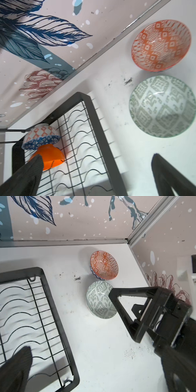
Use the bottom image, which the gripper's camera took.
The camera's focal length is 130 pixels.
sideways alignment to the grey-green bowl at column 99, row 299: Right: 19 mm.
remaining stroke from fingertips to the grey-green bowl at column 99, row 299: 328 mm.
